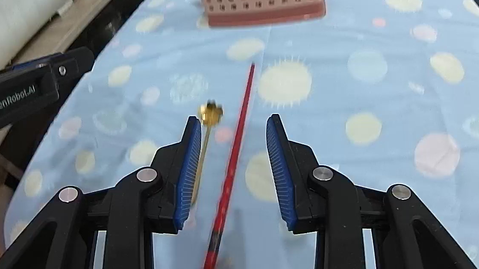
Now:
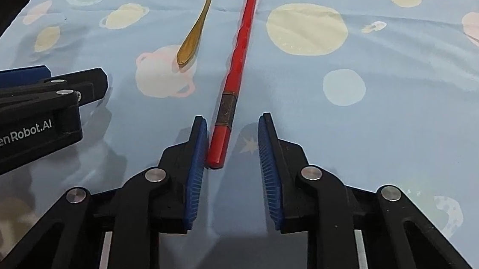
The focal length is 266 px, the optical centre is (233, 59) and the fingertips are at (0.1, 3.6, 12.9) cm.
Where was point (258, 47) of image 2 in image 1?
[239, 193]
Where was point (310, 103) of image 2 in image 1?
[272, 239]
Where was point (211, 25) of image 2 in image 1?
[207, 170]
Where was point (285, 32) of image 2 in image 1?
[258, 181]
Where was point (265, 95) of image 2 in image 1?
[241, 233]
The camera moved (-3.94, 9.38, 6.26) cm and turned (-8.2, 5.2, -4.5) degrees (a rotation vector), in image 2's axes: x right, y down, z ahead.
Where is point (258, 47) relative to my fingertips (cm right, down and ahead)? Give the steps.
In image 1: (239, 193)
Lens distortion: too large to triangulate
Estimated depth ~ 16.4 cm
Right of the camera = (x - centre x) * depth / focal length = (258 - 233) * 16.4 / 266 = 1.5 cm
Down from the camera = (y - centre y) * depth / focal length = (47 - 59) * 16.4 / 266 = -0.7 cm
Offset = (right, down, depth) - fingertips = (1.5, -0.7, 16.4) - (0.1, 3.6, 12.9) = (1.4, -4.3, 3.5) cm
Would the fingertips close on that exact spot? no
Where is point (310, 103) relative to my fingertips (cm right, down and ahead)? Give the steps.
In image 1: (272, 239)
Lens distortion: too large to triangulate
Estimated depth ~ 13.4 cm
Right of the camera = (x - centre x) * depth / focal length = (310 - 233) * 13.4 / 266 = 3.9 cm
Down from the camera = (y - centre y) * depth / focal length = (103 - 59) * 13.4 / 266 = 2.2 cm
Offset = (right, down, depth) - fingertips = (3.9, 2.2, 13.4) - (0.1, 3.6, 12.9) = (3.8, -1.4, 0.5) cm
Would the fingertips close on that exact spot? maybe
